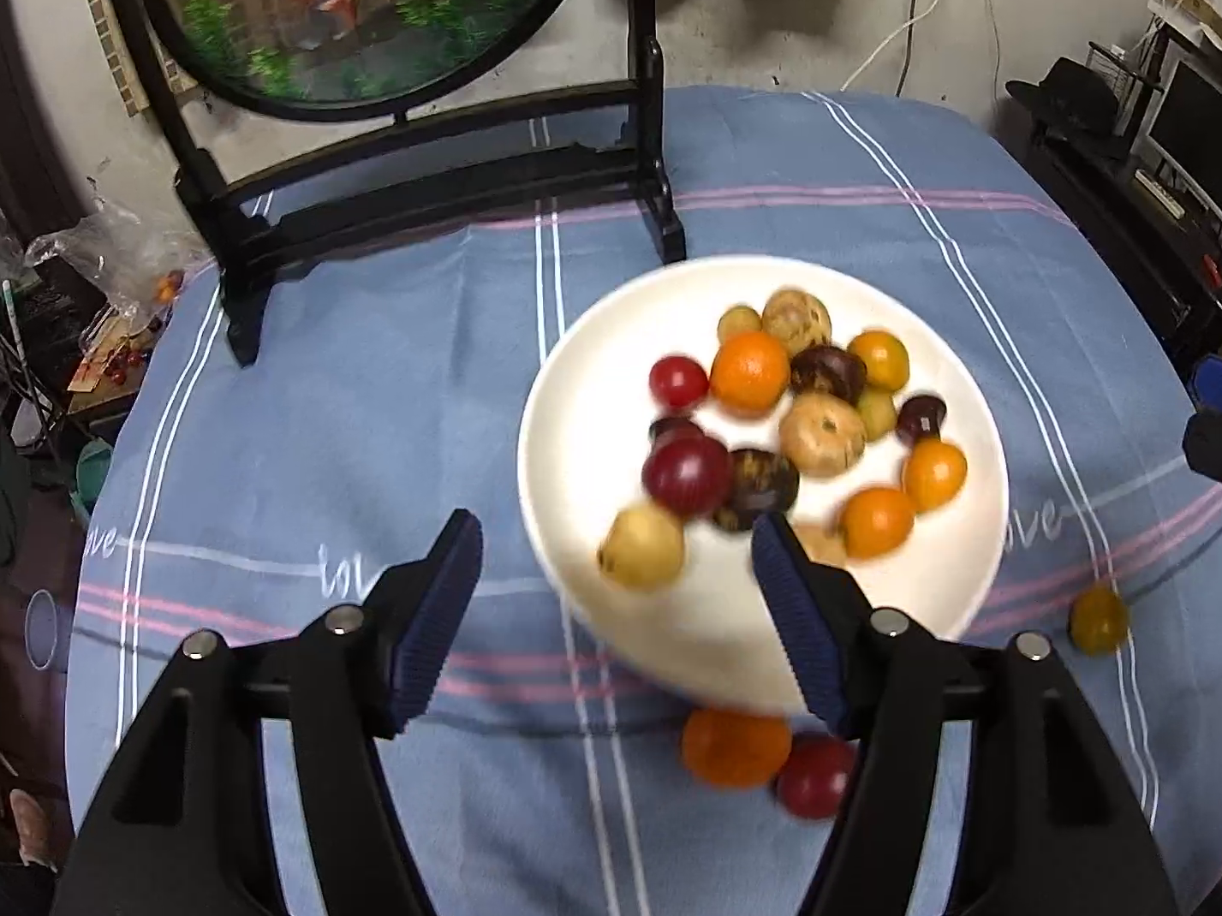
- Width of the small red tomato at column 679, row 381 please. Report lengths in mm. Reply in plain English.
- 30 millimetres wide.
- Please work out how wide the dark red fruit at column 688, row 473 is. Report lengths in mm. Reply in plain English.
- About 38 millimetres.
- Say which is nearer to the lens: the small red tomato at column 679, row 381 or the white plate. Reply in plain English.
- Should be the white plate.
- How far away from the viewer does the dark red fruit at column 688, row 473 sit, in mm? Reply in plain English.
- 211 millimetres or so.
